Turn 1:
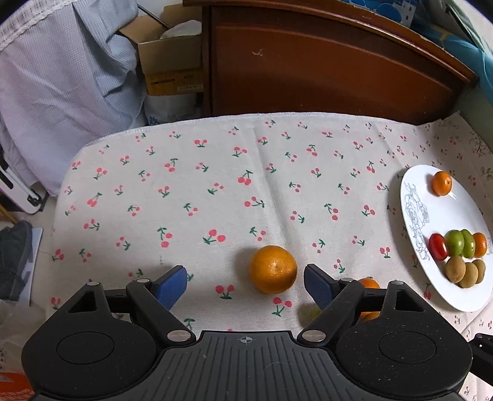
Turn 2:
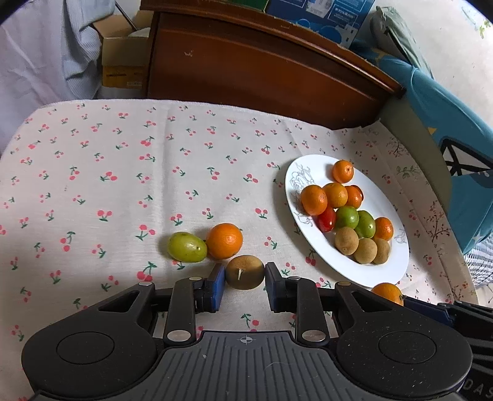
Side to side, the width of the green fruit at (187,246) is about 3.2 centimeters.
